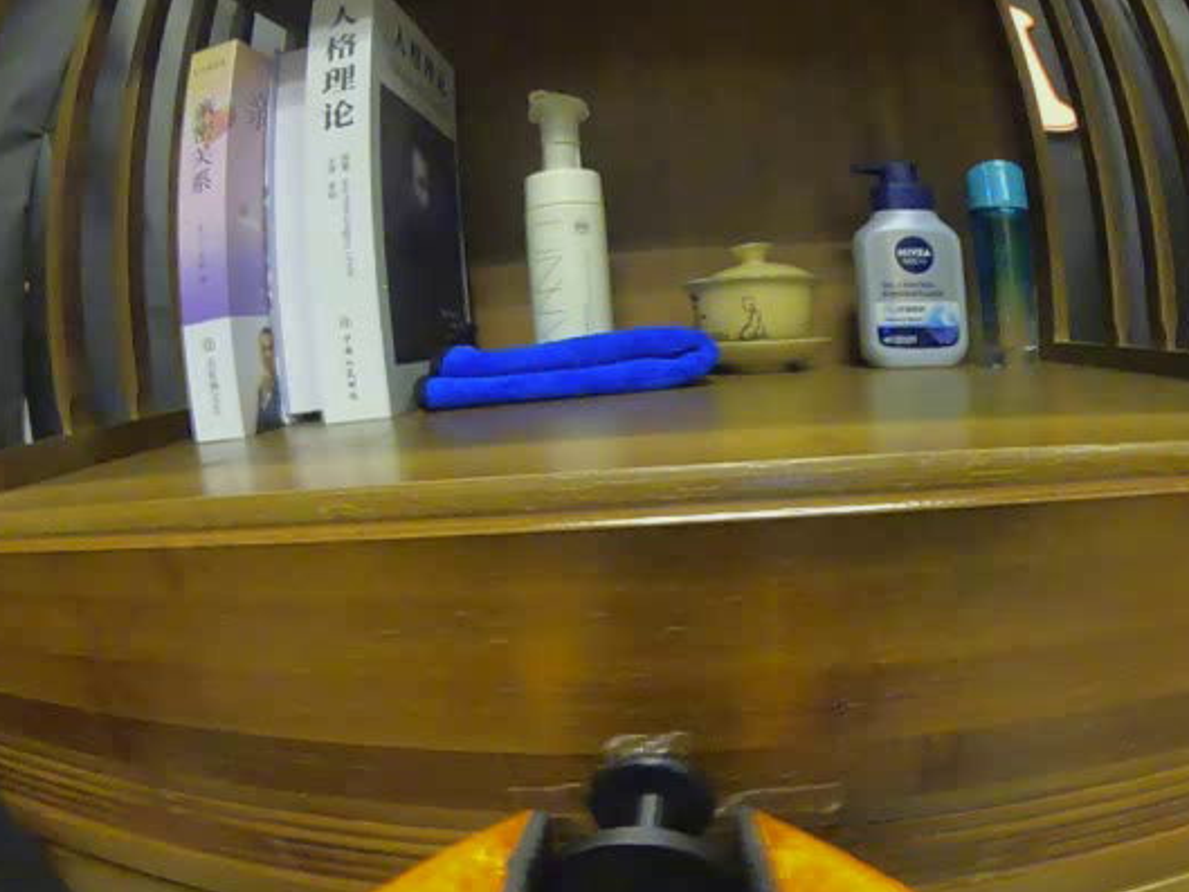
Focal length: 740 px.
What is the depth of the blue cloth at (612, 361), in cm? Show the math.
Actual size ≈ 13.3 cm
Endpoints: (424, 381), (715, 351)
Size in the image = √((715 - 424)² + (381 - 351)²) = 293 px
Distance from the camera = focal length · actual size / size in the image = 740 · 13.3 / 293 = 33.6 cm
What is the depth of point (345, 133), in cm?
27.2
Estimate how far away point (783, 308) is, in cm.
38.0
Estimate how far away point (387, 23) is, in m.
0.275
